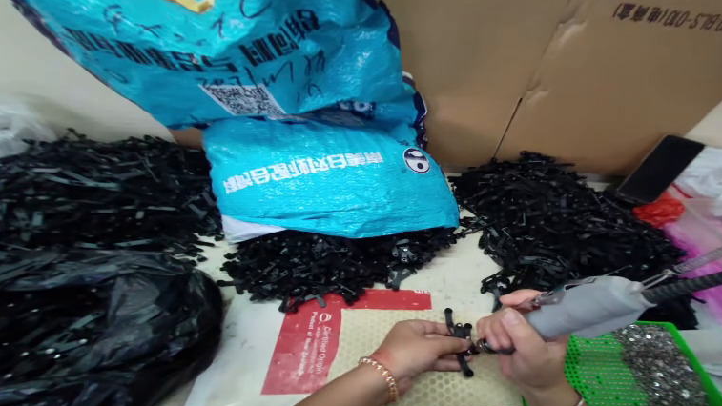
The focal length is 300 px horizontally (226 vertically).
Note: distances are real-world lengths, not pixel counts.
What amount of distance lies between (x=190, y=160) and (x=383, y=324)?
0.509 meters

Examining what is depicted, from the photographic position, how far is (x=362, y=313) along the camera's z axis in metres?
0.395

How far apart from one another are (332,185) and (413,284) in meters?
0.234

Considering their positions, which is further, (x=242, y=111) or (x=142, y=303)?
(x=242, y=111)

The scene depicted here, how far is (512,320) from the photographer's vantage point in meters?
0.224

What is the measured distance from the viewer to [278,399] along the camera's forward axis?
330mm

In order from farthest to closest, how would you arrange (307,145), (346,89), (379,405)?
(307,145)
(346,89)
(379,405)

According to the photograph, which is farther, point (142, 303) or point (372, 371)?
point (142, 303)

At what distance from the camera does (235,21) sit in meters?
0.293

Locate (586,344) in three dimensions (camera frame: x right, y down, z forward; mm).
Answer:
(314, 261, 345)

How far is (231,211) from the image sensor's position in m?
0.459

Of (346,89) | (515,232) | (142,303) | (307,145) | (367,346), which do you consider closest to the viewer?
(142,303)

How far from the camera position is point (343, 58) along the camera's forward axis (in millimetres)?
375

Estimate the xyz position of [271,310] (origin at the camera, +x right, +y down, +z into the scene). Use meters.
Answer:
(-0.125, 0.201, 0.427)

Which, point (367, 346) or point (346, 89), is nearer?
point (367, 346)

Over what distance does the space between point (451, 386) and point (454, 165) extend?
53.9 centimetres

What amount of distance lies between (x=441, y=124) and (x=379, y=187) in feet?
0.882

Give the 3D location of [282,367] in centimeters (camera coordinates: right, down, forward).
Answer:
(-9.5, 26.6, 35.5)

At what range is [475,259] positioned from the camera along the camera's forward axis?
19.25 inches

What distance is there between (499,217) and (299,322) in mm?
416

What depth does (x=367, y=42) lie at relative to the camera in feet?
1.157

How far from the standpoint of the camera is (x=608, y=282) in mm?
173

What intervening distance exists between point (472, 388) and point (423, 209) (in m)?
0.306
